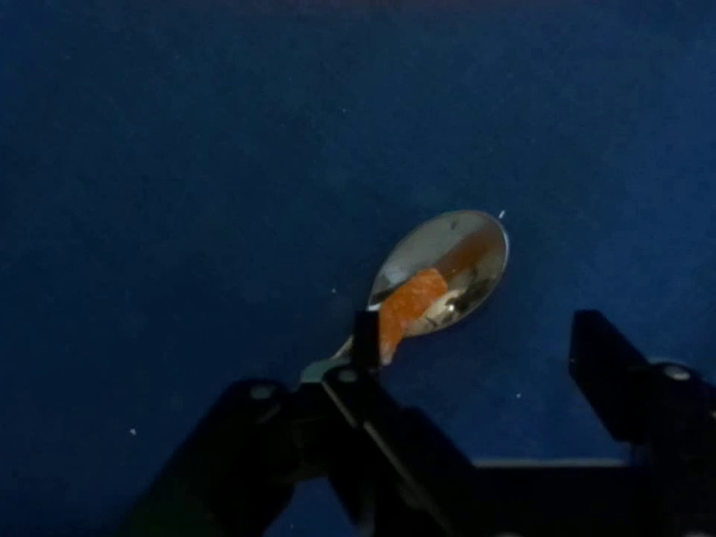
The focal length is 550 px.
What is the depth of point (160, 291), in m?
0.203
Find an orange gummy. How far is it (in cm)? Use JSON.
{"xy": [421, 291], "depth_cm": 18.1}
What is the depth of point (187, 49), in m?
0.198
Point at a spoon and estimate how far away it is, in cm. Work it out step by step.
Pixel: (456, 245)
Opposite edges: (400, 241), (484, 301)
Size in the image = √((484 - 400)² + (301 - 241)²) = 103 px
Physical size ≈ 3.6 cm
Distance = focal length × physical size / size in the image = 550 × 3.6 / 103 = 19.2 cm
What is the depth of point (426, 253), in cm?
19.0
